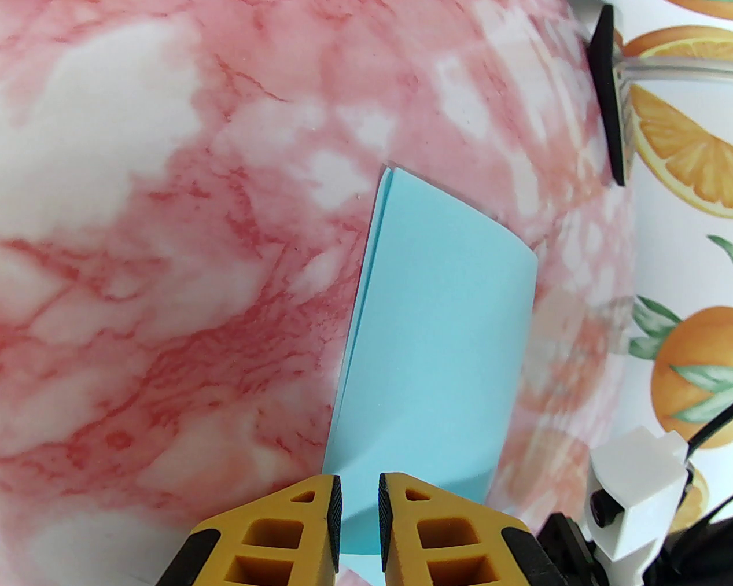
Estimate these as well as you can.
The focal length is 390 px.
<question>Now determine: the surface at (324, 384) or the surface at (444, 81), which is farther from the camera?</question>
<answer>surface at (444, 81)</answer>
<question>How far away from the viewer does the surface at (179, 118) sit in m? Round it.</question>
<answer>0.06</answer>
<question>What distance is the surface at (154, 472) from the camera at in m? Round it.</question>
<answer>0.06</answer>
